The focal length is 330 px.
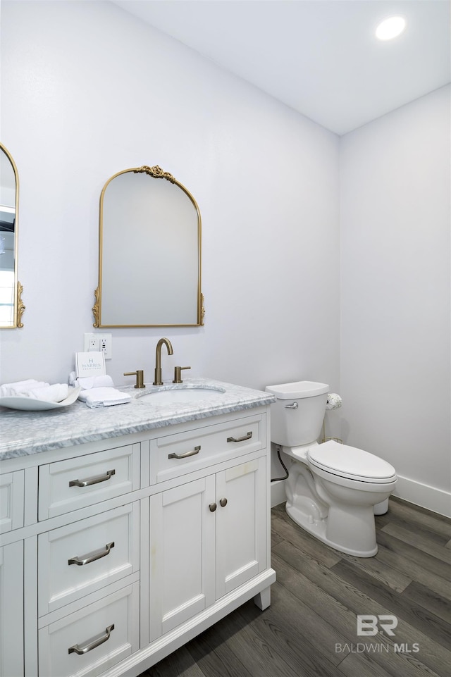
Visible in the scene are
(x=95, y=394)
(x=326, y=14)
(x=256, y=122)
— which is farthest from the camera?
(x=256, y=122)

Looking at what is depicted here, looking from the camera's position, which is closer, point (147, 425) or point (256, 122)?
point (147, 425)

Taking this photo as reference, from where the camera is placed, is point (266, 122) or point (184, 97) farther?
point (266, 122)

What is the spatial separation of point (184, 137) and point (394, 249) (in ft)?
5.27

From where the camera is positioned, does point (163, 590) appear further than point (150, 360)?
No

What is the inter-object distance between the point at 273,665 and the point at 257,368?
1340 millimetres

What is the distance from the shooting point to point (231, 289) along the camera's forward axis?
1946mm

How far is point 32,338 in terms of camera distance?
4.27 feet

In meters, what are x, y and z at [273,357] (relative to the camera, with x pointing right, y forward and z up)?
(0.32, 2.17, -0.13)

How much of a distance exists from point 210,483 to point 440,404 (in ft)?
5.66

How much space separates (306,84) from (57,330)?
2.10m

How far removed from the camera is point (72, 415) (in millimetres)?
1037

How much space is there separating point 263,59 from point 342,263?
1454 mm

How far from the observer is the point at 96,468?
938 millimetres

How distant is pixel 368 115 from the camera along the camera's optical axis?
2371 mm

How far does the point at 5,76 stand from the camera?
1247mm

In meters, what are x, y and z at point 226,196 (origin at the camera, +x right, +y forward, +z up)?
(0.01, 1.92, 0.84)

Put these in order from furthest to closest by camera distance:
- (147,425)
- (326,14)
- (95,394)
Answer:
(326,14)
(95,394)
(147,425)

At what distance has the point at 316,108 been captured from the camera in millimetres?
2279

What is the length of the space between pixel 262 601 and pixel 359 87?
2.90 metres

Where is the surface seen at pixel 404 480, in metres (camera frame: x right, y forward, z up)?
(1.25, 2.27, -0.99)

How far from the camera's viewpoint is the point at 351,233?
2578 mm

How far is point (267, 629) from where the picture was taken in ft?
4.23
